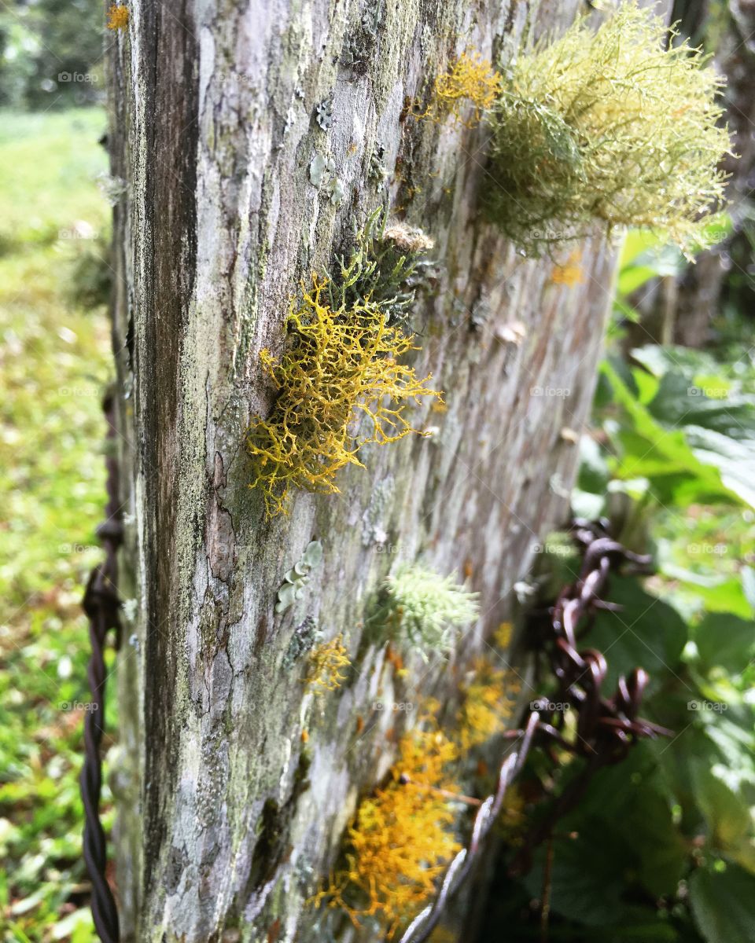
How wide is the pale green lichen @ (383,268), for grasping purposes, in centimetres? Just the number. 2.2
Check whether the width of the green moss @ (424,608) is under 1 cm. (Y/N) N
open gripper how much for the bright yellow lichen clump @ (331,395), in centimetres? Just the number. 3.2
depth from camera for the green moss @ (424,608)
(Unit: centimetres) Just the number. 19.7
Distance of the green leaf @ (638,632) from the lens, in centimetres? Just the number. 30.6
